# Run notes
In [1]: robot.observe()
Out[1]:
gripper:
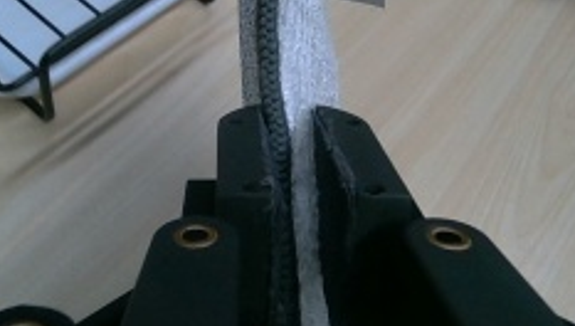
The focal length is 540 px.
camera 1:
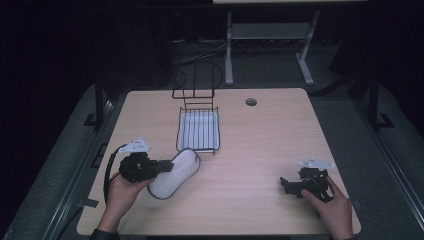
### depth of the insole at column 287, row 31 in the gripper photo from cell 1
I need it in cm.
The insole at column 287, row 31 in the gripper photo from cell 1 appears at a camera distance of 12.5 cm.

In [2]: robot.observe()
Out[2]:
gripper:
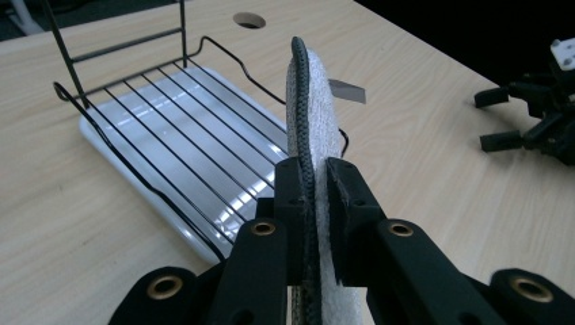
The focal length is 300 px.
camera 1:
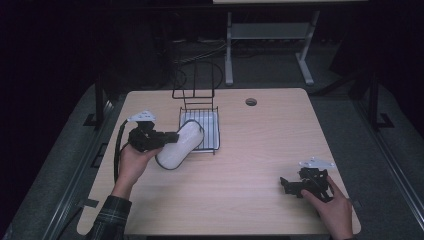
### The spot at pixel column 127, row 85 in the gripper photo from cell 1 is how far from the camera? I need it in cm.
The distance between the lens and the spot at pixel column 127, row 85 in the gripper photo from cell 1 is 23.6 cm.

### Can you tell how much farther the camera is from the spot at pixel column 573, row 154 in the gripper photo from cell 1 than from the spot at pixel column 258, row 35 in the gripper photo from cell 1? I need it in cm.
The spot at pixel column 573, row 154 in the gripper photo from cell 1 is farther from the camera than the spot at pixel column 258, row 35 in the gripper photo from cell 1 by 18.1 cm.

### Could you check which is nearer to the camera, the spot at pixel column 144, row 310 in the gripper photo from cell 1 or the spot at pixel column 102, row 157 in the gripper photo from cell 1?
From the camera's viewpoint, the closer of the spot at pixel column 144, row 310 in the gripper photo from cell 1 and the spot at pixel column 102, row 157 in the gripper photo from cell 1 is the spot at pixel column 144, row 310 in the gripper photo from cell 1.

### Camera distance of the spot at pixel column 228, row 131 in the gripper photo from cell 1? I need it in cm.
The picture puts the spot at pixel column 228, row 131 in the gripper photo from cell 1 at a depth of 9.8 cm.

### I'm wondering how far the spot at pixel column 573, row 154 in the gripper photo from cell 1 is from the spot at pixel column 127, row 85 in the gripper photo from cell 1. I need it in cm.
Measured point to point, the spot at pixel column 127, row 85 in the gripper photo from cell 1 and the spot at pixel column 573, row 154 in the gripper photo from cell 1 are 23.9 cm apart.

